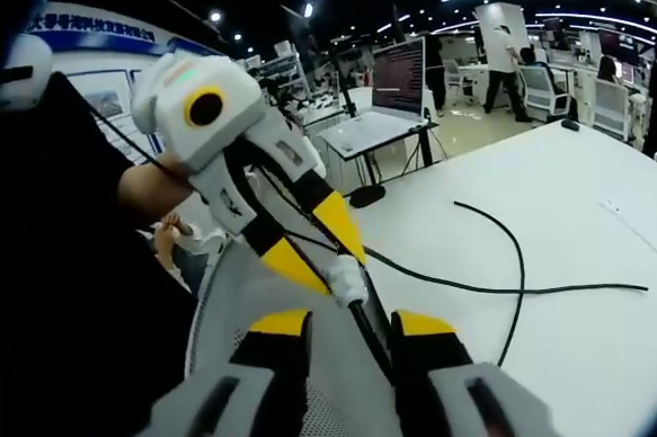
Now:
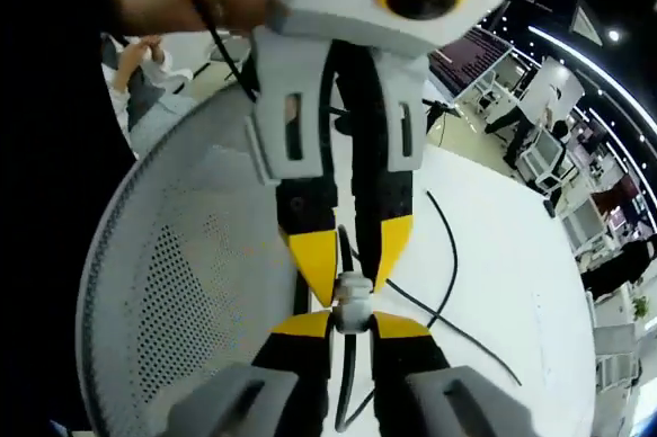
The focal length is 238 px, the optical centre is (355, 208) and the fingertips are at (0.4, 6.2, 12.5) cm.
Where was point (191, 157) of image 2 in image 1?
[236, 283]
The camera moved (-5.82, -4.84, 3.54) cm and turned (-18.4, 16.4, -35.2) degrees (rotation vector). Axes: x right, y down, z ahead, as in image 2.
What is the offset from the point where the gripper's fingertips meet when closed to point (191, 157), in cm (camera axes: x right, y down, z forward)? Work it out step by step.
Same point in image 1: (236, 283)
Lens distortion: too large to triangulate
Estimated depth ~ 13.1 cm
Right of the camera ~ -11.2 cm
Down from the camera ~ -3.5 cm
From the fingertips = (right, down, depth) - fingertips = (-11.2, -3.5, 13.1) - (0.4, 6.2, 12.5) = (-11.6, -9.7, 0.6) cm
Would the fingertips close on that exact spot? no
